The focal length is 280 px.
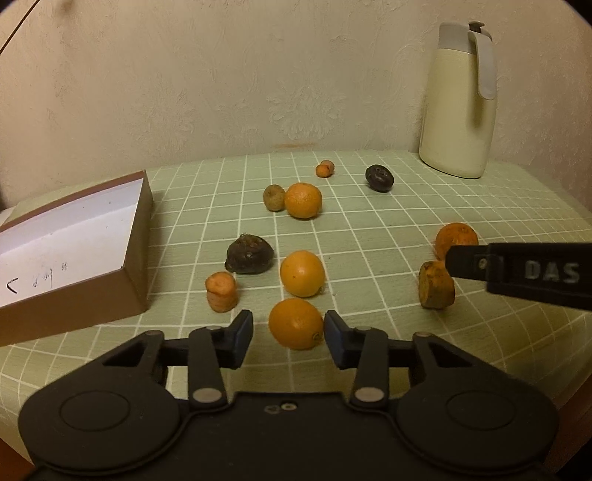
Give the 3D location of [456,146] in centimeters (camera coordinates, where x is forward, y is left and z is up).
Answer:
(36.5, -26.8, 16.8)

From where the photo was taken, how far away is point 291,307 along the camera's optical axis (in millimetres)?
161

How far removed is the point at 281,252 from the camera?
25.0 centimetres

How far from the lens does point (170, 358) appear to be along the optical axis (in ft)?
0.295

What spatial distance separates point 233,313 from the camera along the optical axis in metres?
0.195

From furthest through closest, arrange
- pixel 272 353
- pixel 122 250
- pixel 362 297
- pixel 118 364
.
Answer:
pixel 122 250, pixel 362 297, pixel 272 353, pixel 118 364

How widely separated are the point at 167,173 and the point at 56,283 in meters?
0.254

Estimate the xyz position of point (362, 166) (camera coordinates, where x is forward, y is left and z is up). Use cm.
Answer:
(40.9, -11.2, 13.2)

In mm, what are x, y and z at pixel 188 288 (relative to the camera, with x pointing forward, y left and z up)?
(216, 85, -31)

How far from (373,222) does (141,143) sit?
0.432 metres

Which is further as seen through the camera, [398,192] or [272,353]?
[398,192]

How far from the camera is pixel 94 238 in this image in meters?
0.276

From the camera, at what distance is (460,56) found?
0.920 feet

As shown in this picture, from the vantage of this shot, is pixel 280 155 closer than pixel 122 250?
No

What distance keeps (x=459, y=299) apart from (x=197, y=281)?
0.219m

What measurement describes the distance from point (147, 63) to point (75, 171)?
271mm

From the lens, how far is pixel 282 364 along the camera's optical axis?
0.531ft

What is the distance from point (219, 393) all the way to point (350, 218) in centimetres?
25.4

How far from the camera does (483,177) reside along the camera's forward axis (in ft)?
1.313

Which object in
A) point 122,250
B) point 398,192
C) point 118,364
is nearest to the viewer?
point 118,364

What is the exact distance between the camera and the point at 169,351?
9.0 centimetres

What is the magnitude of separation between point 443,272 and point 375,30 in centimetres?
44.0

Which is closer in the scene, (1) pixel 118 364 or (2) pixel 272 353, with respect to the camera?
(1) pixel 118 364
